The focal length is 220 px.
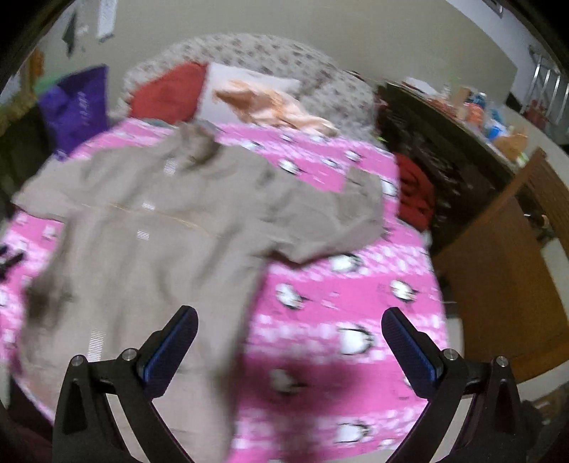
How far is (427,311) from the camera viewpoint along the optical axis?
29.8 cm

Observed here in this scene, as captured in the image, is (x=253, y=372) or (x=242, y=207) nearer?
(x=253, y=372)

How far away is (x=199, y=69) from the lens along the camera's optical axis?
2.157 feet

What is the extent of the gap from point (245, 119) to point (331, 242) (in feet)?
2.092

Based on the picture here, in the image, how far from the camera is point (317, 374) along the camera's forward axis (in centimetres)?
25.3

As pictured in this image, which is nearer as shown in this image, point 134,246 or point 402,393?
point 402,393

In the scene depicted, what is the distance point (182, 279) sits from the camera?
287 mm

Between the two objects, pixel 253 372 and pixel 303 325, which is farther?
pixel 303 325

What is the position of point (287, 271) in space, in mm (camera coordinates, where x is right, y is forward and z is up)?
(-1, 360, -45)

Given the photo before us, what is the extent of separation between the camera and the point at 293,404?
0.227 m

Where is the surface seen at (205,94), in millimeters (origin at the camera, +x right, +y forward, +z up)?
(-341, 693, 609)

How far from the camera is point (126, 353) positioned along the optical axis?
0.196 ft

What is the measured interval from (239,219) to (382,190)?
0.884 ft

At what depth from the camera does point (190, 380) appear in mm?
217

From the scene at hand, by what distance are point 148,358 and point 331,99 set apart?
103.5 centimetres

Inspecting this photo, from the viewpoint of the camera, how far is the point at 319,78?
0.762 metres

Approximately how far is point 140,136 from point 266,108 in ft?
1.430

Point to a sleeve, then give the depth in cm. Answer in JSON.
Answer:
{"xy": [334, 217], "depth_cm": 39.5}
